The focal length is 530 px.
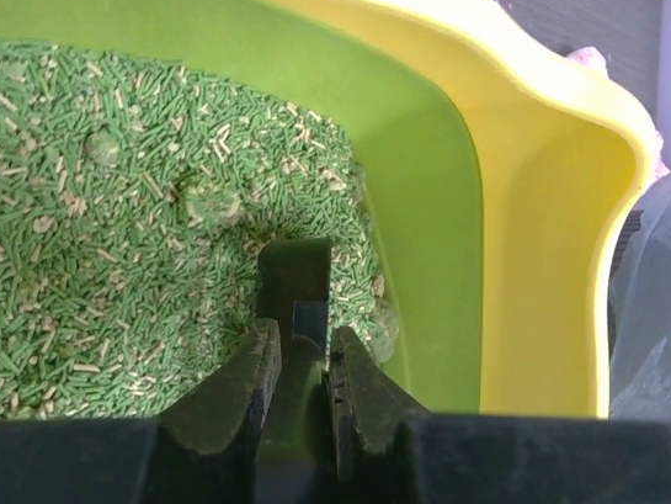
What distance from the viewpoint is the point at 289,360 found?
0.137 meters

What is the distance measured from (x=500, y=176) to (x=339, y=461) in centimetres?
18.8

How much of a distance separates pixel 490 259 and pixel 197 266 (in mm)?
129

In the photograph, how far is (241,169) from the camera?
224 mm

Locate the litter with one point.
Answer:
(10, 219)

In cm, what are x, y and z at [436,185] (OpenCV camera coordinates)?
(4.7, -3.1, 25.4)

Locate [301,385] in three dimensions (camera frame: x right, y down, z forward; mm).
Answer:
(-7, 28, 111)

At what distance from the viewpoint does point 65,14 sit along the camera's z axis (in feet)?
0.511

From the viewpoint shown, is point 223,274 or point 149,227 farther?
point 223,274

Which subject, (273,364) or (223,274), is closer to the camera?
(273,364)

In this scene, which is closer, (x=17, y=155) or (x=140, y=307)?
(x=17, y=155)

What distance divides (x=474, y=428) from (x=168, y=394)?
0.190 metres

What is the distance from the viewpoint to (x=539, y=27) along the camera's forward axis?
46.0 cm

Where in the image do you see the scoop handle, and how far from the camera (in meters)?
(296, 286), 0.184 meters

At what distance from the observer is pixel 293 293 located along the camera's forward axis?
18.2 centimetres

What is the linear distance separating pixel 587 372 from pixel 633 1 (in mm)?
576

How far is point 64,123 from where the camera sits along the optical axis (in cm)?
17.3

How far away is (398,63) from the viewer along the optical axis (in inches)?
7.83

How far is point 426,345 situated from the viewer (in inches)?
10.87
